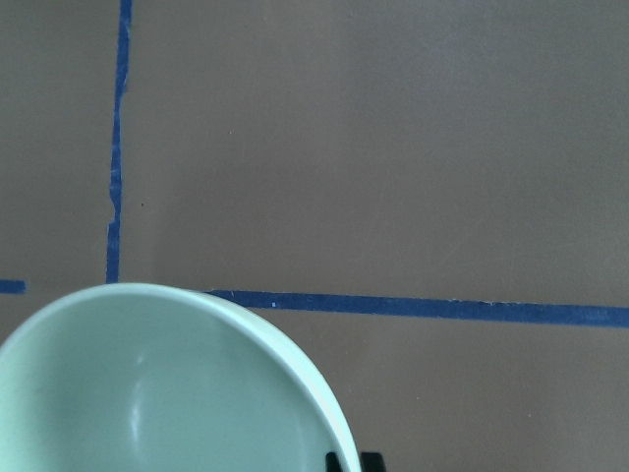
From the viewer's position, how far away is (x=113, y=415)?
19.0cm

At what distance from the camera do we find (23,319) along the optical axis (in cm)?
31.7

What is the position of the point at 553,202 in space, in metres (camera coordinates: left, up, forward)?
(-0.121, 0.017, 0.231)

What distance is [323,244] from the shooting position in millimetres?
262

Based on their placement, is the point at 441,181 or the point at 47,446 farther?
the point at 441,181

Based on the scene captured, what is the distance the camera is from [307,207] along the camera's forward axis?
10.45 inches

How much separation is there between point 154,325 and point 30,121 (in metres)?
0.23

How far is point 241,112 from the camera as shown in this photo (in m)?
0.28

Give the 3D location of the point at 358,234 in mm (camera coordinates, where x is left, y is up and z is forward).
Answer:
(-24, 0, 257)

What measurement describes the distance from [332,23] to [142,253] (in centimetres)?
18.4

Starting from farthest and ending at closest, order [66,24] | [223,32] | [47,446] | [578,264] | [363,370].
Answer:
1. [66,24]
2. [223,32]
3. [363,370]
4. [578,264]
5. [47,446]

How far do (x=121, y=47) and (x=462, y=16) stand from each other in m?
0.22

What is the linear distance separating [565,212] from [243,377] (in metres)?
0.18

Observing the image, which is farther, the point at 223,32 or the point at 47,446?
the point at 223,32

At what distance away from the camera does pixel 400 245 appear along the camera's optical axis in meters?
0.25

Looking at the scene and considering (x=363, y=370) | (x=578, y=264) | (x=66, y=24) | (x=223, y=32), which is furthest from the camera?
(x=66, y=24)

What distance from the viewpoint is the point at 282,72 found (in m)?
0.27

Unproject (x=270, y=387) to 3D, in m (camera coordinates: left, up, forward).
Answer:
(0.019, -0.064, 0.190)

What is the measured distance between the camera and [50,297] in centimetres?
31.2

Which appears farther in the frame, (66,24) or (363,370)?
(66,24)

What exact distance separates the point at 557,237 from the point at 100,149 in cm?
28.3

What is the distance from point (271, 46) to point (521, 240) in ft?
0.59

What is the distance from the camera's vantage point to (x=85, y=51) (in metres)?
0.31
